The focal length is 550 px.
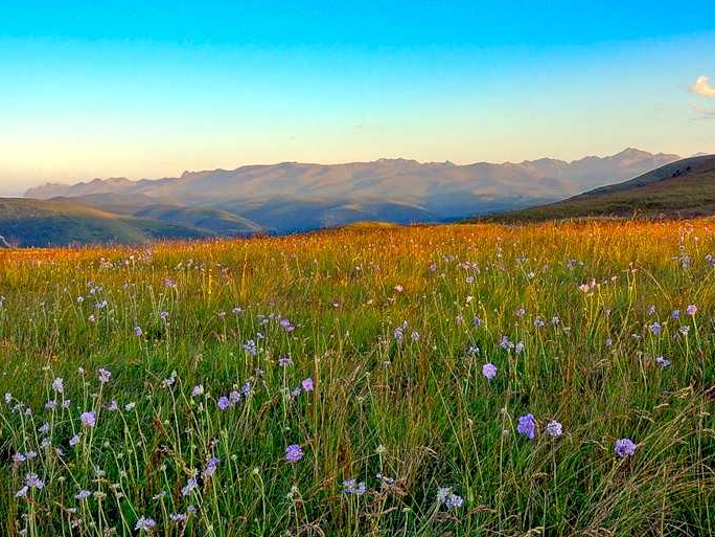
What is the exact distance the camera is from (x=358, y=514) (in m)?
1.94

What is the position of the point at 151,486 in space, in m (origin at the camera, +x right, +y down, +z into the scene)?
(-0.87, 0.92, 2.34)

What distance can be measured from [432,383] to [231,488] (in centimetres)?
153

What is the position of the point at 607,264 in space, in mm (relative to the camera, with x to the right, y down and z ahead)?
(3421, -56, 7404)

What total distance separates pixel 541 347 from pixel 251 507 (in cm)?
230

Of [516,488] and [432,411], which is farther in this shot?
[432,411]

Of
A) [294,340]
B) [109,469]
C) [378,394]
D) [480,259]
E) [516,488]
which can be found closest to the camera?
[516,488]

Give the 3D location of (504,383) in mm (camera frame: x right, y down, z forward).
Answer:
(924, 723, 3417)

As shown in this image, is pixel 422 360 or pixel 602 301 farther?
pixel 602 301

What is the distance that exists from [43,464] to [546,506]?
211 centimetres

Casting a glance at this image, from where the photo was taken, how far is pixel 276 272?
314 inches

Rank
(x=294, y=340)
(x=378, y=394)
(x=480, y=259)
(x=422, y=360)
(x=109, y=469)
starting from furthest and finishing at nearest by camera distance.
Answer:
(x=480, y=259), (x=294, y=340), (x=422, y=360), (x=378, y=394), (x=109, y=469)

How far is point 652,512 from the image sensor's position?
6.65 feet

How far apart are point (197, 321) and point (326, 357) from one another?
190 cm

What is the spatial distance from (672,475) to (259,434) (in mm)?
1896

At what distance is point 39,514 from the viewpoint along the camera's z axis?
2.20 metres

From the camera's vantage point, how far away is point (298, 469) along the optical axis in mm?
2478

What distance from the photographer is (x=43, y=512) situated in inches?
86.7

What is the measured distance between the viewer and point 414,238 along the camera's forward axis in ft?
43.6

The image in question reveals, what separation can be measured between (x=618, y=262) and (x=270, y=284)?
15.5 feet

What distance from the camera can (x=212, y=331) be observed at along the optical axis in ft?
16.3

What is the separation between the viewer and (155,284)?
726cm

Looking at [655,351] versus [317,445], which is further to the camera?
[655,351]
